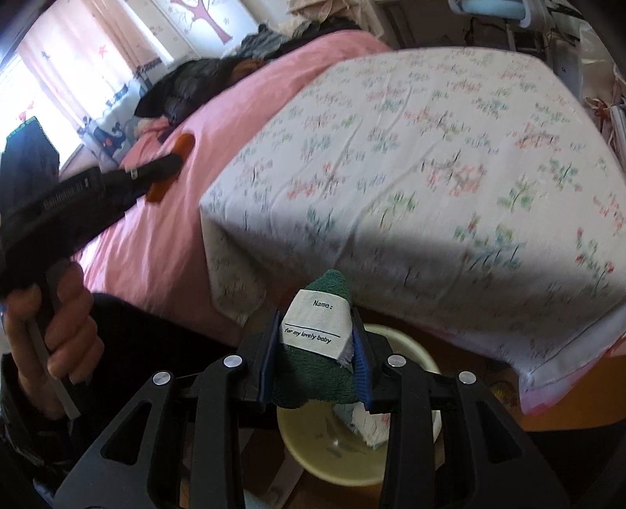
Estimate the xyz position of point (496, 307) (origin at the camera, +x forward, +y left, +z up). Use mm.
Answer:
(135, -135, -38)

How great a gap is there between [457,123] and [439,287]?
15.7cm

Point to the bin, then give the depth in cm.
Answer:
(333,450), 27.6 cm

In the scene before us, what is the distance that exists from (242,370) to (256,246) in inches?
9.04

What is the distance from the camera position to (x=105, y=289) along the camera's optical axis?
0.263 meters

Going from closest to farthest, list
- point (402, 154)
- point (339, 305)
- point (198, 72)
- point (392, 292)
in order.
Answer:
point (339, 305) < point (402, 154) < point (392, 292) < point (198, 72)

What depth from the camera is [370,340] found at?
92mm

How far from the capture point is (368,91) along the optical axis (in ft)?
0.953

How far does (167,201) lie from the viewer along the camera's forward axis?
324 mm

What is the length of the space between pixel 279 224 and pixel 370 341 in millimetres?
148

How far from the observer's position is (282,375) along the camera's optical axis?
9.2 centimetres

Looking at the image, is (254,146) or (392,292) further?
(254,146)

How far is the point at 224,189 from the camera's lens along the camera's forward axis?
28.2 cm

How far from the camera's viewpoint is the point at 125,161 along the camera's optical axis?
96.0 centimetres

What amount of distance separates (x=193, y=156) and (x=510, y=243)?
1.432 feet

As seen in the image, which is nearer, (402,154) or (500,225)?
(500,225)

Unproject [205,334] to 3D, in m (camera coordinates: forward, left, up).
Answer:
(0.349, 0.172, -0.130)

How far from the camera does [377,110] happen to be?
0.810 ft
